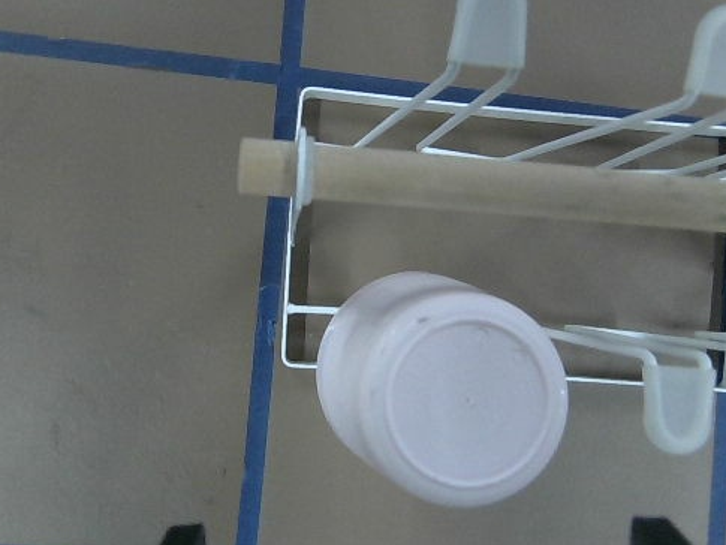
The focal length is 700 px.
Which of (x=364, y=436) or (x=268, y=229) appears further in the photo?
(x=268, y=229)

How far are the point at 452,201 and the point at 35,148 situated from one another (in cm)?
23.8

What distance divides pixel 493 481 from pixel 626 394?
0.194 metres

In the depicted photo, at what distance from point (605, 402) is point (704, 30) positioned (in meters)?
0.205

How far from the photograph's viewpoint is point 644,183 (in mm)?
172

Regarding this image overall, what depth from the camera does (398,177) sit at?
0.541ft

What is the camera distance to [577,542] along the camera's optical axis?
34.5cm

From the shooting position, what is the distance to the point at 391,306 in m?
0.198

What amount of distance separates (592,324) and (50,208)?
267 mm

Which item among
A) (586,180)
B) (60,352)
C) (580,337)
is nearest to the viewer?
(586,180)

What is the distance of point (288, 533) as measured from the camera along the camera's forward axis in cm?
33.2

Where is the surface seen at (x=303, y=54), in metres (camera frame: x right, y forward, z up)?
(-0.029, 0.338, 0.105)

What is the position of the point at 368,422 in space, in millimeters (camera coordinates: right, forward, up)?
(2, 182, -40)

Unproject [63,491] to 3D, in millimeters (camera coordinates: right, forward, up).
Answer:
(-140, 323, -103)

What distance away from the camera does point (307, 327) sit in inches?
13.14

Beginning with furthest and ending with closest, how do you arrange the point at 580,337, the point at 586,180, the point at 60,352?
the point at 580,337 > the point at 60,352 > the point at 586,180

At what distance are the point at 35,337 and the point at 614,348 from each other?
0.278 metres

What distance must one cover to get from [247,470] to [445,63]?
220 millimetres

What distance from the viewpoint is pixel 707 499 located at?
0.351m

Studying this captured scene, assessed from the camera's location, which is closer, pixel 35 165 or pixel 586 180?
pixel 586 180

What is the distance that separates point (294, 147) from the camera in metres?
0.165

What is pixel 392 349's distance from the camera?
0.181 m

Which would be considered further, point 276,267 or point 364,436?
point 276,267
